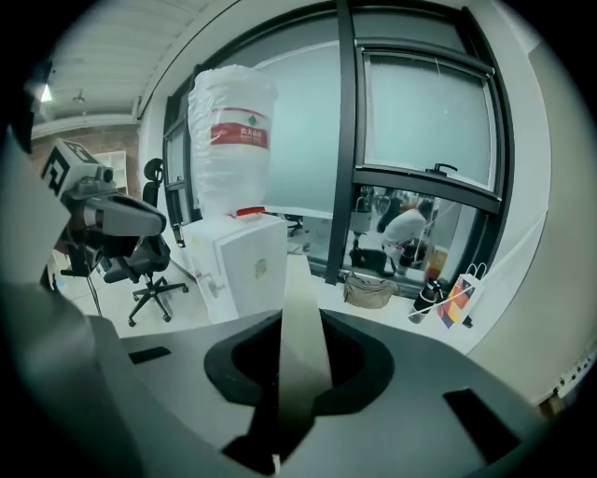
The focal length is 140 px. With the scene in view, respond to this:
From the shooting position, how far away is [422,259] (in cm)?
82.2

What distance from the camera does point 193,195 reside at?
1399 mm

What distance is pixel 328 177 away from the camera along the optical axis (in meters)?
0.770

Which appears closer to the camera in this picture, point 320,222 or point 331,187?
point 331,187

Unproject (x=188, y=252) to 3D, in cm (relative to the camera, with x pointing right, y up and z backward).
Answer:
(-42.2, -4.8, -44.8)

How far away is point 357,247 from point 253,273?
78.7 centimetres

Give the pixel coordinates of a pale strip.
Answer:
(304, 299)

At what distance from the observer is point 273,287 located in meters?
0.533

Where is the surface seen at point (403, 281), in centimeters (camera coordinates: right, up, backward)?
(71.9, -29.3, -83.7)

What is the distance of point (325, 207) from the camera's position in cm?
84.7

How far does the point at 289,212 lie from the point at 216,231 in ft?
2.130

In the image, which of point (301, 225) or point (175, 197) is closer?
point (301, 225)

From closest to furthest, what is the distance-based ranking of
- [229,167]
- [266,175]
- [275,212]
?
[229,167] < [266,175] < [275,212]

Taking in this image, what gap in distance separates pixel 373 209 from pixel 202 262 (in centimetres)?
91.7

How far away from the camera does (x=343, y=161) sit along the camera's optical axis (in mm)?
630

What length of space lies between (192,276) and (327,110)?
1930 mm

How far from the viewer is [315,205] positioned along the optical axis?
2.848ft

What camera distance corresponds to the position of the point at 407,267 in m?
0.888
